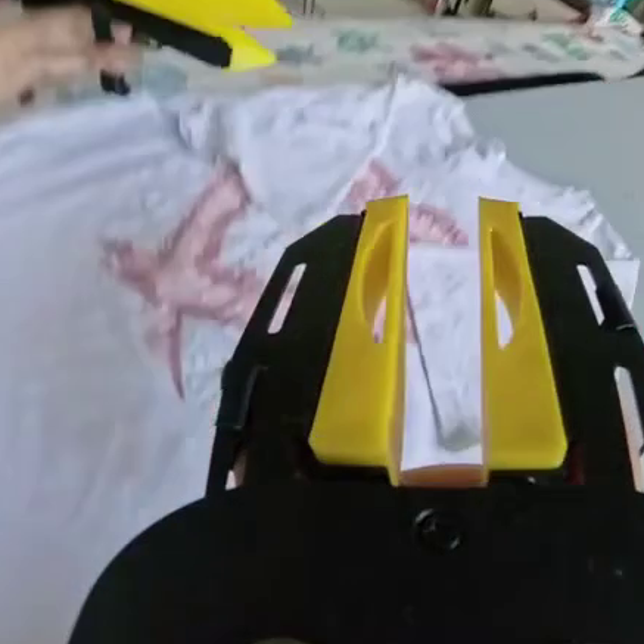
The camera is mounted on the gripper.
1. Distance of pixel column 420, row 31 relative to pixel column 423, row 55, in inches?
about 8.0 inches
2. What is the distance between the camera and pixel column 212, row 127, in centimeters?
about 61.3 centimeters
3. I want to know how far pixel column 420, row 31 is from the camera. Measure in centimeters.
about 99.2 centimeters
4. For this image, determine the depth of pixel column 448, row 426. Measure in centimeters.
about 40.6 centimeters
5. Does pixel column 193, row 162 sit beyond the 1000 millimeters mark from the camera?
nope
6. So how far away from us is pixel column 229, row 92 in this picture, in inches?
about 26.9 inches
